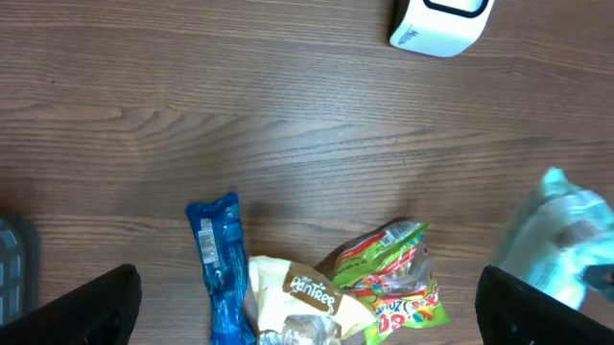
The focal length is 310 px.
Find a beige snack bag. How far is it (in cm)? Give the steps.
Location: (295, 292)
Edges: (254, 294), (357, 301)
Size in pixels = sqrt((357 - 254)^2 + (301 - 294)^2) = 103 px
True size ≈ 11.9 cm
Depth = focal length * true size / size in pixels = 310 * 11.9 / 103 = 35.8 cm
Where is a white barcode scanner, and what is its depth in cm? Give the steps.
Location: (437, 25)
Edges: (392, 28), (483, 28)
Size in pixels = 483 - 392 = 91 px
True size ≈ 9.4 cm
Depth = focal length * true size / size in pixels = 310 * 9.4 / 91 = 32.0 cm
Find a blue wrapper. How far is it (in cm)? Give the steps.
Location: (214, 217)
Edges: (204, 273), (246, 267)
Size in pixels = sqrt((246 - 204)^2 + (273 - 267)^2) = 42 px
True size ≈ 4.7 cm
Depth = focal length * true size / size in pixels = 310 * 4.7 / 42 = 34.7 cm
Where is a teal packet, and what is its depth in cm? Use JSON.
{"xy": [559, 238], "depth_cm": 22.6}
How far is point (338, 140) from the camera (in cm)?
38.3
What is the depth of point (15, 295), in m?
0.301
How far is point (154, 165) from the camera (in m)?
0.358
